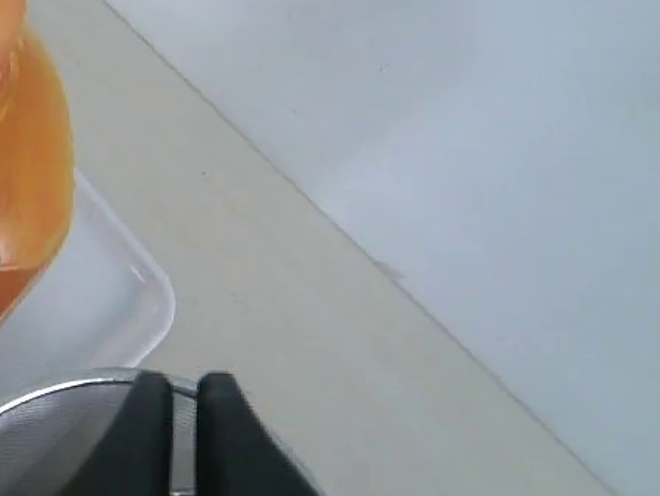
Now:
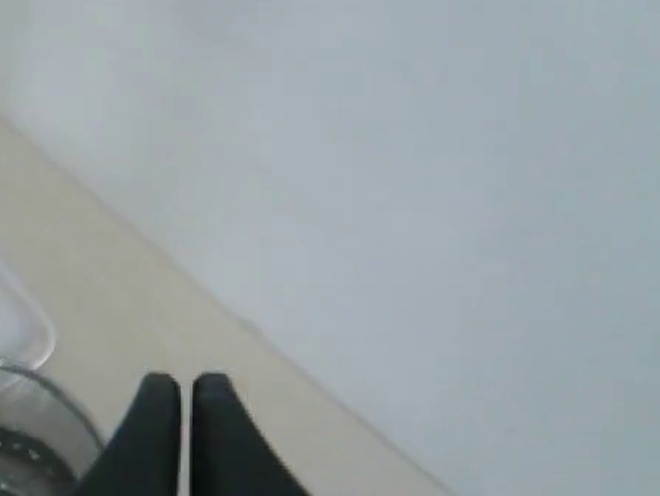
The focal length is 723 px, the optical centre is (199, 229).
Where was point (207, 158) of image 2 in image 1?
[399, 33]
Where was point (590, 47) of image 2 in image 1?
out of view
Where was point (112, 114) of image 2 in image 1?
out of view
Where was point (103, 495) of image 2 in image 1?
on the gripper
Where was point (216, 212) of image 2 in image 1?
[382, 112]
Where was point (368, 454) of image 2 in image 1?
[518, 427]
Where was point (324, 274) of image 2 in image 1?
[538, 219]
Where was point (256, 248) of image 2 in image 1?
[433, 168]
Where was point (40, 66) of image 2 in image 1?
out of view
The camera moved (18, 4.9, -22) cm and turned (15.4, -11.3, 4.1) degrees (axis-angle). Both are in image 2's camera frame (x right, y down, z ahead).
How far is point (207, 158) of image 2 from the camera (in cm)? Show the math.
Same point in image 1: (399, 33)
Lens distortion: small
Corrected for the turn = (399, 33) rotated by (-15.4, 11.3, -4.1) degrees = (544, 206)
Shift in x = 544 - 207 = 337 px
Pixels from centre = 544 - 199 = 345 px
Depth = (focal length * move right - pixels from centre * move ahead) / shift = (723 * 18 - 345 * (-22)) / 337 = (13014 - (-7590)) / 337 = 20604 / 337 = 61.1 cm
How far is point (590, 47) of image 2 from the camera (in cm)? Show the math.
Same point in image 1: out of view, so can't triangulate
Depth ≈ 39.5 cm
